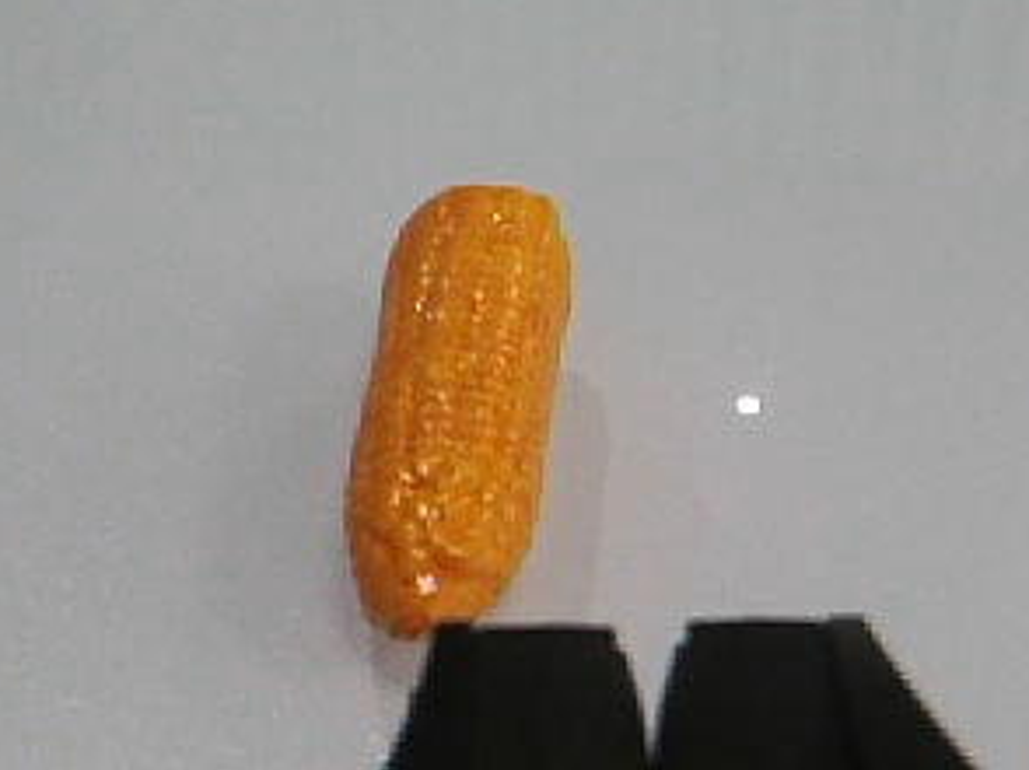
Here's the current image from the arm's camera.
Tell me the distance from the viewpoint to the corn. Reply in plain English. The corn sits about 37.6 cm away.
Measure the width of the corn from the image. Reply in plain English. Maybe 3.8 cm.
